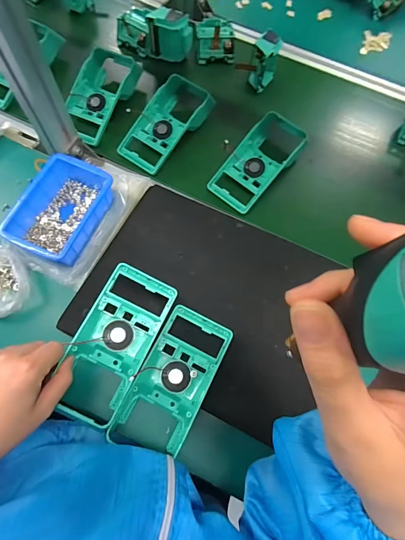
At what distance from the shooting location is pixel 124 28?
0.600m

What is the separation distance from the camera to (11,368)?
27.3cm

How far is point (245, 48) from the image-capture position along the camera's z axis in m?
0.601

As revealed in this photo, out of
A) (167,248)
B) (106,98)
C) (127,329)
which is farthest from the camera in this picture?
(106,98)

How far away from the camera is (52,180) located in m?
0.456

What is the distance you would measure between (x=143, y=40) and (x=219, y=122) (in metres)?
0.231

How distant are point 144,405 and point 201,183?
1.139 ft

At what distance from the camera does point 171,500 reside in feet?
0.785

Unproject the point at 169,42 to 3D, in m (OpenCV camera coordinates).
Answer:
(-0.064, -0.438, 0.587)

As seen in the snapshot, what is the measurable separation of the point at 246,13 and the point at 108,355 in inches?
30.57

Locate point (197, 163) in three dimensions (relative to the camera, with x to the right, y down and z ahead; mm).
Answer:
(-9, -186, 534)

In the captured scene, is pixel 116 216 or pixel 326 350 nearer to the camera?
pixel 326 350

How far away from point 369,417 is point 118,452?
262 mm

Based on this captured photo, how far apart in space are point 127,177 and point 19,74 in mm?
177

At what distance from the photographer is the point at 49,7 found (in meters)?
0.661

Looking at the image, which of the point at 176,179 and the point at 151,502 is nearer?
the point at 151,502

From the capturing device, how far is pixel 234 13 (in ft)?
2.231

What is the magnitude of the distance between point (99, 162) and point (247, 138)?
25.0cm

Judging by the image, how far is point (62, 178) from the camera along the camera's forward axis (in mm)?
475

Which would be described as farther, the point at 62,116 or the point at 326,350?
the point at 62,116

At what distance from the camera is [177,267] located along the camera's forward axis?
0.426 meters

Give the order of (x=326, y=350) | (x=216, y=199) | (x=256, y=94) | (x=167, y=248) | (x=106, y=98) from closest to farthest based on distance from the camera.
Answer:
1. (x=326, y=350)
2. (x=167, y=248)
3. (x=216, y=199)
4. (x=106, y=98)
5. (x=256, y=94)

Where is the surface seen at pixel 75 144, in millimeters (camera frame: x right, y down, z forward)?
(-201, -198, 482)
